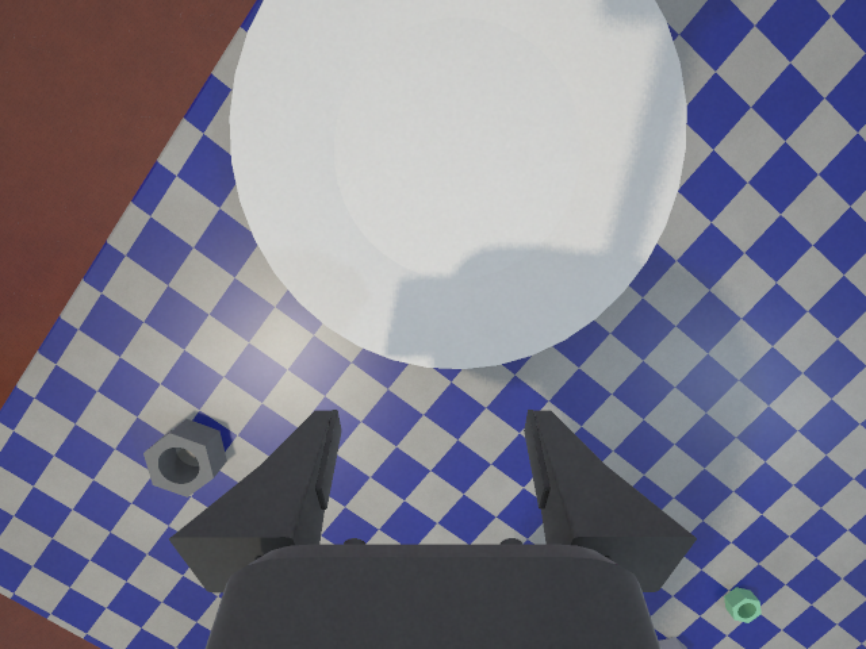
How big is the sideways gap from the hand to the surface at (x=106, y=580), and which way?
Left 19.3 centimetres.
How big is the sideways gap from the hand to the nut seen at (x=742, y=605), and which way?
Right 18.9 centimetres.
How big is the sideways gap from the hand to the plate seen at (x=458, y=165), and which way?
Right 1.2 centimetres.
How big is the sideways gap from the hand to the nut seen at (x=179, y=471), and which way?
Left 13.6 centimetres.
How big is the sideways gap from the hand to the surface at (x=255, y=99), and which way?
Left 7.7 centimetres.
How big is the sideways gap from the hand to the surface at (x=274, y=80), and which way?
Left 6.8 centimetres.
